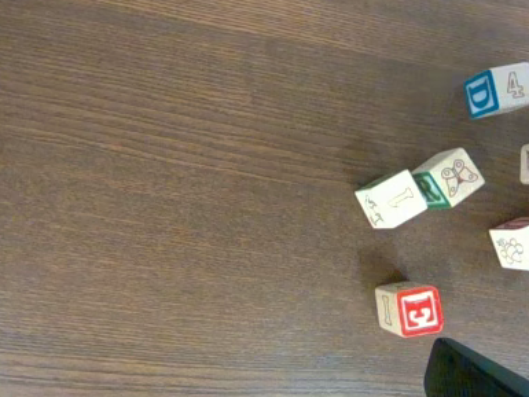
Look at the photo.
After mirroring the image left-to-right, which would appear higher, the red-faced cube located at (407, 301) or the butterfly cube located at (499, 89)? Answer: the butterfly cube
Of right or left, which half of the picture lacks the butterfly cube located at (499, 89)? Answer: left
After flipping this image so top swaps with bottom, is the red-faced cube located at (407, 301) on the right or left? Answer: right
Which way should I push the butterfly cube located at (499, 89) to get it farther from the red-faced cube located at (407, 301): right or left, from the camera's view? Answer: right
